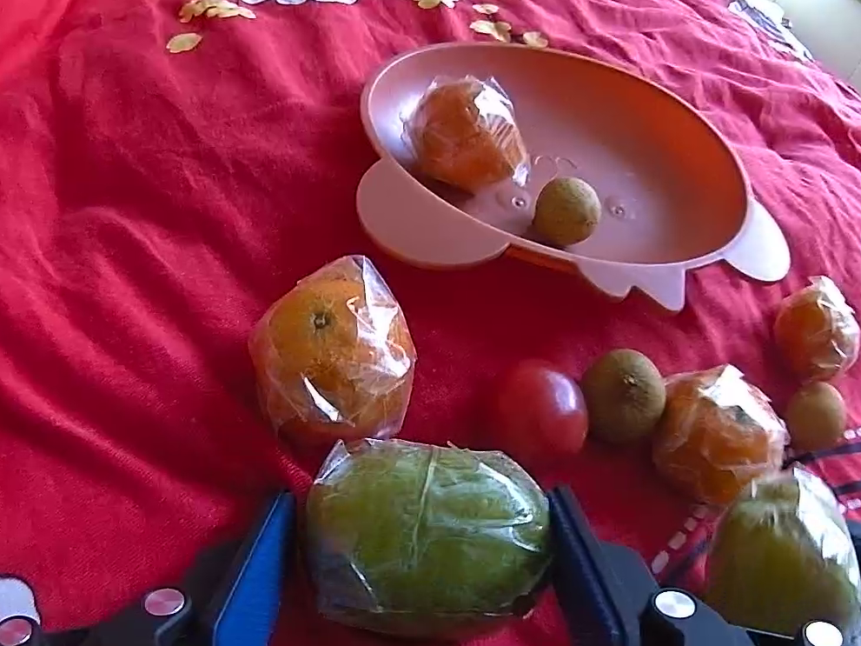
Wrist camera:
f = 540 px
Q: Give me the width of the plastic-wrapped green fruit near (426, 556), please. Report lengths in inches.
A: Maybe 2.0 in.
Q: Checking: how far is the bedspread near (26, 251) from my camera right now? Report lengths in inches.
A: Depth: 5.4 in.
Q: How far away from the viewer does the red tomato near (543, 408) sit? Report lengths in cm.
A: I'd estimate 13.3 cm.
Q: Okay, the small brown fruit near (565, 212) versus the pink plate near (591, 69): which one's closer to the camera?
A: Closer: the small brown fruit
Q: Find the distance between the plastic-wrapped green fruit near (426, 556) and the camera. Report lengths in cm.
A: 9.6 cm or so.
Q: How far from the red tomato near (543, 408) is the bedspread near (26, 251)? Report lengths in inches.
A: Roughly 6.6 in.
